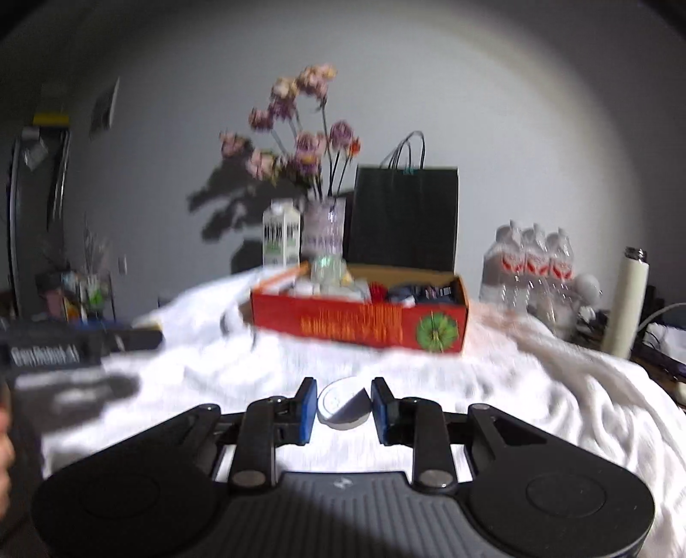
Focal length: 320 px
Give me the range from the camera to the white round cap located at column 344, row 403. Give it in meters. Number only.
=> 0.122
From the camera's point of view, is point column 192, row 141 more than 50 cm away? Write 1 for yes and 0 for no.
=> 1
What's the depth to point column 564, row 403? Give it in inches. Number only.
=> 10.8
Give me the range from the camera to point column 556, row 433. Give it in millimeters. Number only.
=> 244
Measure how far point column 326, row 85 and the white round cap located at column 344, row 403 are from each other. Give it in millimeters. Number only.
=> 641
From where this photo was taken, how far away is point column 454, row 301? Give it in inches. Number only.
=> 17.6
